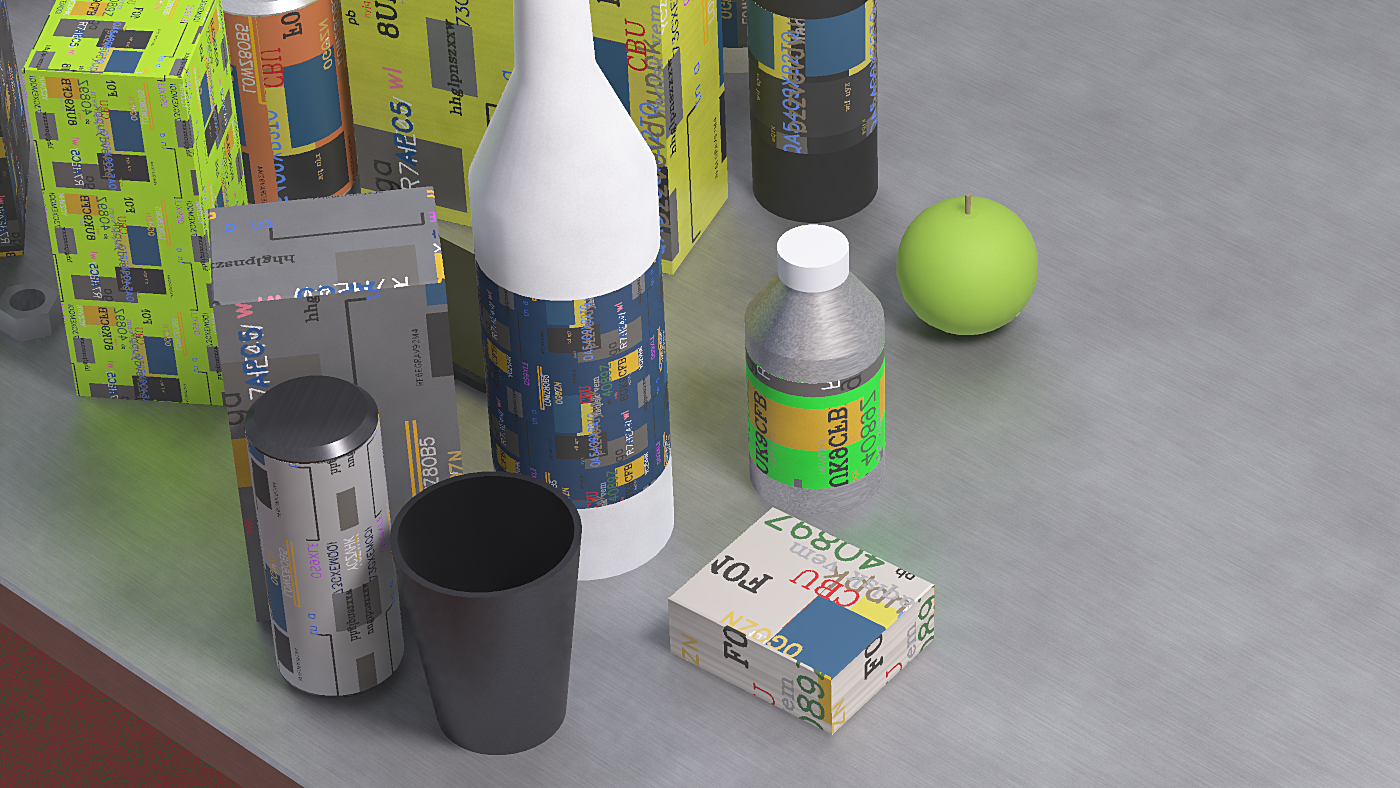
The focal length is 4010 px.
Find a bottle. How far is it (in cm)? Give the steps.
Position in the image: (815, 379)
Endpoints: (746, 371), (884, 368)
Size in the image = sqrt((884 - 746)**2 + (371 - 368)**2) = 138 px
Real size ~ 5.8 cm
Depth = focal length * real size / size in the image = 4010 * 5.8 / 138 = 168.5 cm
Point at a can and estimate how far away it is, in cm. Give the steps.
Position in the image: (325, 535)
Endpoints: (261, 545), (390, 527)
Size in the image = sqrt((390 - 261)**2 + (545 - 527)**2) = 130 px
Real size ~ 5.2 cm
Depth = focal length * real size / size in the image = 4010 * 5.2 / 130 = 160.4 cm
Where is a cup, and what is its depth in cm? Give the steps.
Position in the image: (496, 636)
Endpoints: (467, 749), (491, 471)
Size in the image = sqrt((491 - 467)**2 + (749 - 471)**2) = 279 px
Real size ~ 11.3 cm
Depth = focal length * real size / size in the image = 4010 * 11.3 / 279 = 162.4 cm
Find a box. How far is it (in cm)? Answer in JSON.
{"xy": [136, 188], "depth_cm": 172.6}
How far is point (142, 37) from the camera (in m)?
1.71
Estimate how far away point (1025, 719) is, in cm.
162.4
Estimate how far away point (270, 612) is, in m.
1.64
